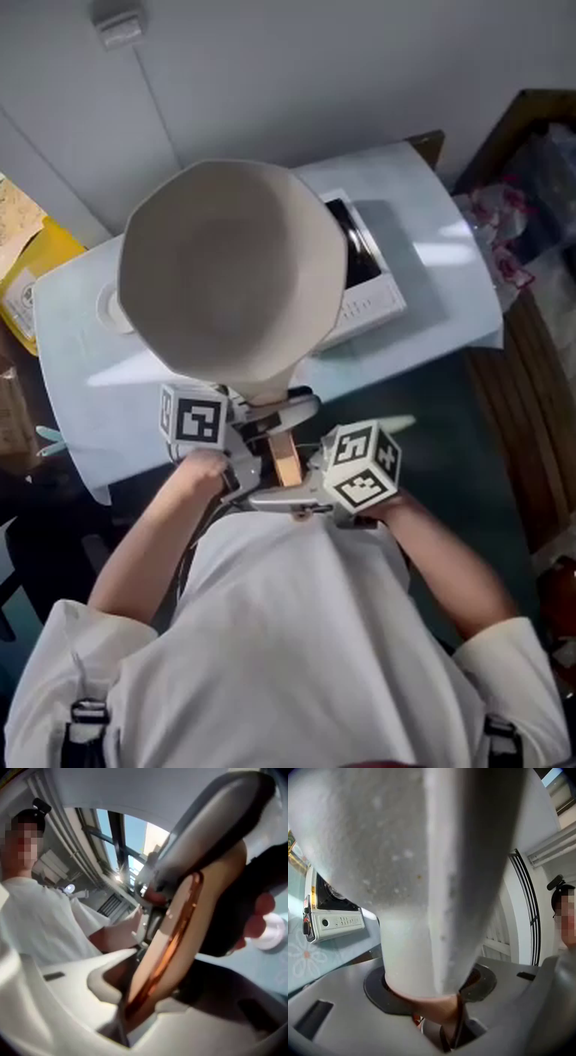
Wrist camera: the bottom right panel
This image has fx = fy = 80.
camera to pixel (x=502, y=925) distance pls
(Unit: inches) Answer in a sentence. In this image, the depth of pixel (x=502, y=925) is roughly 59.9 inches.
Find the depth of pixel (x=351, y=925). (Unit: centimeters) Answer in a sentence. The camera sees pixel (x=351, y=925) at a depth of 26.6 centimeters.
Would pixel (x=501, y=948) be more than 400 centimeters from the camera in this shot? no
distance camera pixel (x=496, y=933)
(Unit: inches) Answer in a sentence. The camera sees pixel (x=496, y=933) at a depth of 70.0 inches.
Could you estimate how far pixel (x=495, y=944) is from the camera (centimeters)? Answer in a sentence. Relative to the camera, pixel (x=495, y=944) sits at a depth of 184.8 centimeters.
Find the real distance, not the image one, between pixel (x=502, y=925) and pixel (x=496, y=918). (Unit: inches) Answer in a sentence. The direct distance between pixel (x=502, y=925) and pixel (x=496, y=918) works out to 8.8 inches.
